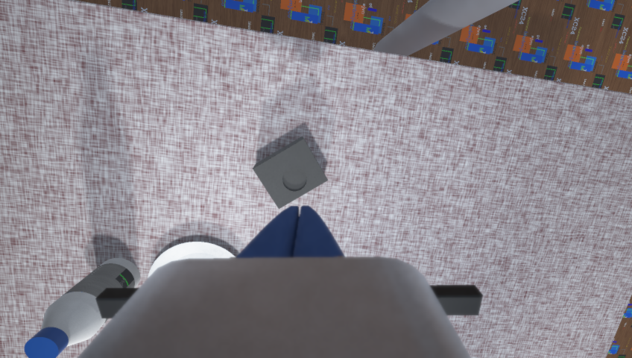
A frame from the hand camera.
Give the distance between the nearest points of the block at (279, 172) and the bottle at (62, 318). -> About 223 mm.
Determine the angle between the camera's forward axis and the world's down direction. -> About 14°.
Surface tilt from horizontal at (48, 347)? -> About 0°.
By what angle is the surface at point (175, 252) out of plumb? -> About 66°.
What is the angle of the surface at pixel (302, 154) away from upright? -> About 90°.
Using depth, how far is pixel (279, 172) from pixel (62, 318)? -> About 272 mm.
